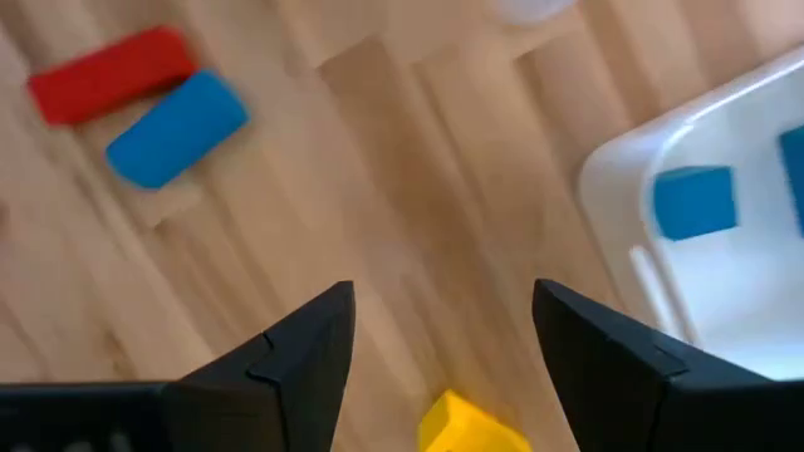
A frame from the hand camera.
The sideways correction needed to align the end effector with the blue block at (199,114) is 0.109 m to the left.
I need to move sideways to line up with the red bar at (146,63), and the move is 0.139 m to the left.
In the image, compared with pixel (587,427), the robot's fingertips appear higher.
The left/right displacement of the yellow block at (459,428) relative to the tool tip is 0.017 m to the right.
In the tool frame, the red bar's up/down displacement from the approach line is 0.062 m up.
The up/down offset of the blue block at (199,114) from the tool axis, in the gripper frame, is 0.039 m up.
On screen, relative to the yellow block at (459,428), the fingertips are higher.
